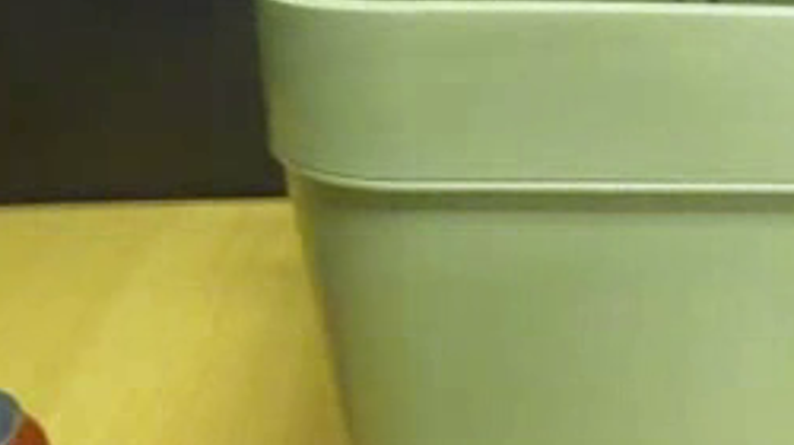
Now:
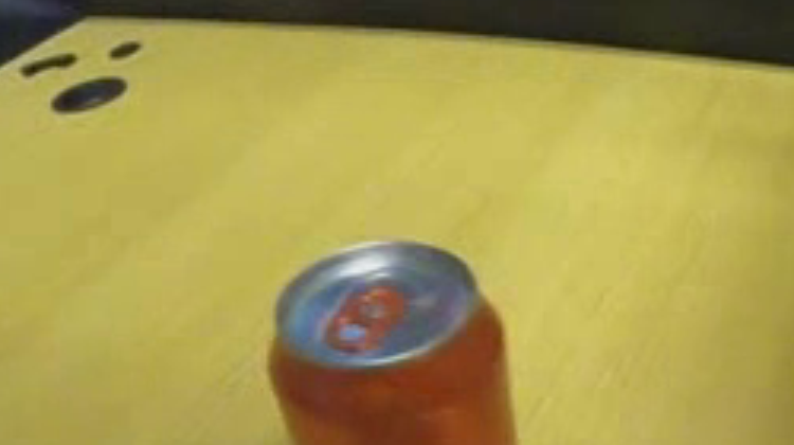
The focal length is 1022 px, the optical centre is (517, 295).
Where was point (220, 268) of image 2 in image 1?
out of view
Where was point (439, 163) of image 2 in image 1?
[27, 320]
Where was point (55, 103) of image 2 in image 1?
out of view
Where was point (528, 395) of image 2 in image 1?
out of view
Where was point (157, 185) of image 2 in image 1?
out of view
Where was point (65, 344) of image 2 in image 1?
out of view
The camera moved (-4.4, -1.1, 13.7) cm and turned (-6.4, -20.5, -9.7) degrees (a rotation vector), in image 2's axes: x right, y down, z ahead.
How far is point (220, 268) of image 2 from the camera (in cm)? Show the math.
In image 1: out of view, so can't triangulate
Depth by eye ≈ 47.4 cm
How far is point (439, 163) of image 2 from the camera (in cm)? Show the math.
In image 1: (27, 320)
Lens distortion: too large to triangulate
Depth by eye ≈ 53.6 cm
